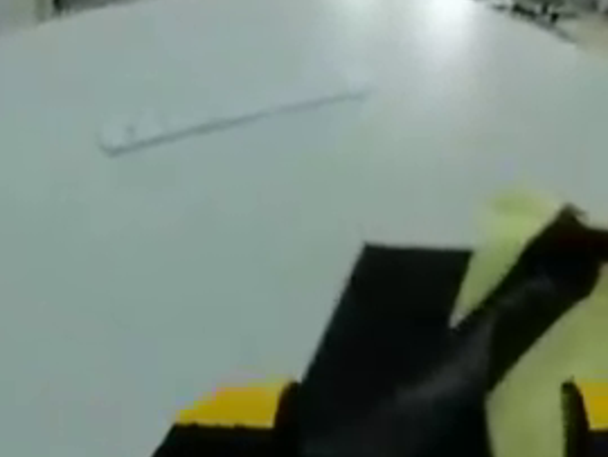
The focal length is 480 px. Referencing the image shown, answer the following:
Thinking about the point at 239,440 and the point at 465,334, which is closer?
the point at 239,440

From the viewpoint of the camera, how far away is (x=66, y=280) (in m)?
0.298

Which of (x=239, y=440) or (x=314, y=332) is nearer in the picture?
(x=239, y=440)

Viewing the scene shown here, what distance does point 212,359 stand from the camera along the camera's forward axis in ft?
0.832

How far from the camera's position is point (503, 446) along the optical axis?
16.9 cm

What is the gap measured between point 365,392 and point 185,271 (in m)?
0.140

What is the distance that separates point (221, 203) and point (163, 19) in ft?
1.756

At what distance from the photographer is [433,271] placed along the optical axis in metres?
0.292

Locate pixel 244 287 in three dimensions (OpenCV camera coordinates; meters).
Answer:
(-0.038, 0.036, 0.294)

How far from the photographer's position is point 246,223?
33.9 cm

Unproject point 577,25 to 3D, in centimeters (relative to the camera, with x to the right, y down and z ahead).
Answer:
(228.1, -174.7, 334.0)

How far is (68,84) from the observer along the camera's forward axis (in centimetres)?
53.9

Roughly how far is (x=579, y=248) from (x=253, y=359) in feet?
0.647

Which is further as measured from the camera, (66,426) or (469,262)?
(469,262)

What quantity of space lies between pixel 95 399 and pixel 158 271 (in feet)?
0.325

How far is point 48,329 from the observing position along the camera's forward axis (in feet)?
0.873

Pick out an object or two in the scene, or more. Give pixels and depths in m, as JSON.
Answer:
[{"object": "crumpled yellow garment", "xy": [591, 329], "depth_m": 0.206}, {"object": "thin white strip", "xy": [230, 122], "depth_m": 0.452}, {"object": "white table", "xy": [28, 239], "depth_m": 0.326}]

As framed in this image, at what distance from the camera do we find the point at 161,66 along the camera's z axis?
56.6cm
